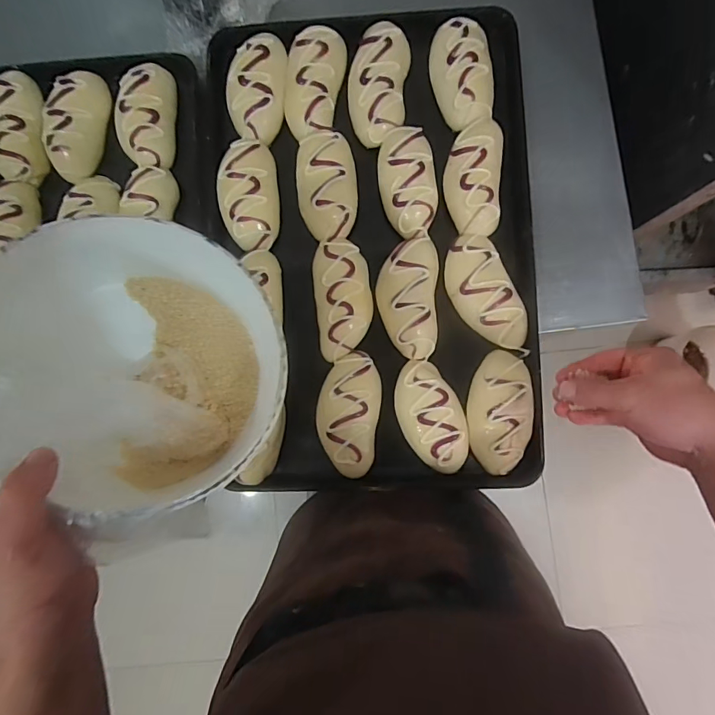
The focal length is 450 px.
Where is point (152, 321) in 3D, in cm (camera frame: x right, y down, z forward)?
(-18.5, -3.2, 40.8)

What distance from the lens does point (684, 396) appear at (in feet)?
1.134

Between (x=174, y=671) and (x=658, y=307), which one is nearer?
(x=174, y=671)

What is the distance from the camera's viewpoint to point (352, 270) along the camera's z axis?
546 millimetres

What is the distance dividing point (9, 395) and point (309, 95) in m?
0.472

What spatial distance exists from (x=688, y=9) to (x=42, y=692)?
917 mm

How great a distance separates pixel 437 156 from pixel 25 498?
1.805ft

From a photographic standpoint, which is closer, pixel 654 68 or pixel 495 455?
pixel 495 455

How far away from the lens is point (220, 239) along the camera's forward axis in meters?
0.569

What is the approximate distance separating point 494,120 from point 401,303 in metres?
0.268

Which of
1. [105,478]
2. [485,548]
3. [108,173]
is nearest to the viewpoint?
[105,478]

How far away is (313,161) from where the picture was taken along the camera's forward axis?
1.793ft

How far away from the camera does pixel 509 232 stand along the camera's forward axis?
0.564 metres

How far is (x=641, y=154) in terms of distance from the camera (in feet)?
2.218

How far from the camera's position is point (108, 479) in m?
0.322

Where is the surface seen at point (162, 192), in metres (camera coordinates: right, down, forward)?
(-0.247, -0.210, 0.572)

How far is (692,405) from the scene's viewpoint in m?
0.342

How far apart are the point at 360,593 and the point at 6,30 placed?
2.788 feet

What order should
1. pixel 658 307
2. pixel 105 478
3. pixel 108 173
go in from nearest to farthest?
pixel 105 478 → pixel 108 173 → pixel 658 307

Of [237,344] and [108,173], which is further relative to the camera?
[108,173]

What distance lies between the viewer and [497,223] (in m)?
0.557

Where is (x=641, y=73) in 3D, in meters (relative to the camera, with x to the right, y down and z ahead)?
(0.428, -0.428, 0.677)

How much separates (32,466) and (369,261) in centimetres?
42.0
